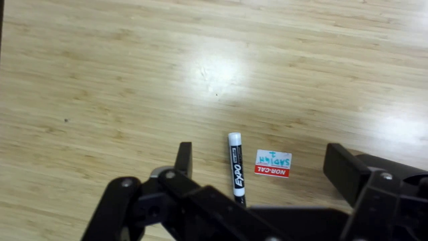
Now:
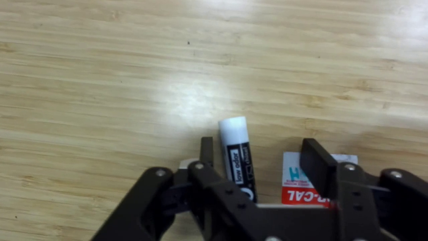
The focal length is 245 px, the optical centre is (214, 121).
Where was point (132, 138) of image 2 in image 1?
[188, 137]
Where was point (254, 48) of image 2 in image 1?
[248, 99]
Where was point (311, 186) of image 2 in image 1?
[269, 166]
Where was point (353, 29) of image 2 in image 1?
[297, 94]
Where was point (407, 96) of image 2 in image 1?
[319, 128]
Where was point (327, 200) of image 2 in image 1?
[275, 172]
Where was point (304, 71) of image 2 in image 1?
[271, 112]
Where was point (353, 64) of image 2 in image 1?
[295, 110]
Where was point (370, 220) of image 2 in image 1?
on the gripper
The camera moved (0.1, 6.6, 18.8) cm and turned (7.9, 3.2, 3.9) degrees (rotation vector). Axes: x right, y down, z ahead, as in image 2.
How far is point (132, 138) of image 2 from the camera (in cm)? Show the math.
Same point in image 1: (188, 137)
Lens distortion: small
With the camera's turn undone = (188, 137) rotated by (-7.9, -3.2, -3.9) degrees = (176, 174)
Shift in x = 176 - 132 = 44 px
Pixels from centre = 176 - 214 = -38 px
Depth = (focal length * move right - pixels from centre * move ahead) / shift = (245 * 0.1 - (-38) * 18.8) / 44 = (24.5 - (-714.4)) / 44 = 738.9 / 44 = 16.8 cm
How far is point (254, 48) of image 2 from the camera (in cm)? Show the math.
Same point in image 1: (248, 99)
Lens distortion: small
With the camera's turn undone = (248, 99) rotated by (-7.9, -3.2, -3.9) degrees = (234, 131)
Shift in y = 131 - 48 = 83 px
Pixels from centre = 131 - 121 = 10 px
Depth = (focal length * move down - pixels from centre * move ahead) / shift = (245 * 6.6 - 10 * 18.8) / 83 = (1617 - 188) / 83 = 1429 / 83 = 17.2 cm
